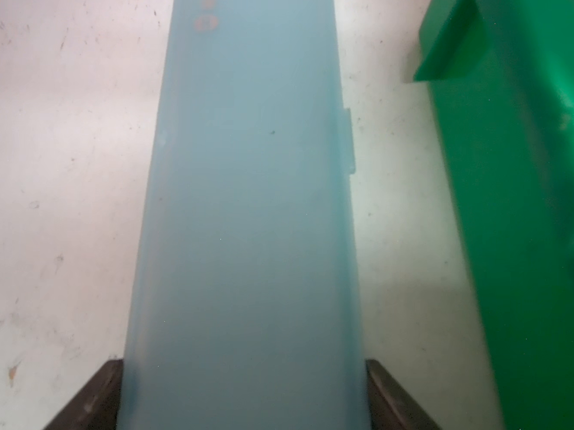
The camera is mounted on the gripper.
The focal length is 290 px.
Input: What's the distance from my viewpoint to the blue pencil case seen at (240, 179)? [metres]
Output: Somewhere near 0.117 metres.
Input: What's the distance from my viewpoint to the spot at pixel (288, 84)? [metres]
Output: Somewhere near 0.131 metres.
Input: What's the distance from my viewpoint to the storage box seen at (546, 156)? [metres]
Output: Somewhere near 0.069 metres.
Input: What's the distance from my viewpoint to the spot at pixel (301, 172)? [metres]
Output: Somewhere near 0.120 metres.
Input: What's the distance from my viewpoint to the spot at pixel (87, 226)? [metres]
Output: Somewhere near 0.115 metres.
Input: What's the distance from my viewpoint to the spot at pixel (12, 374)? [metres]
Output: Somewhere near 0.097 metres.
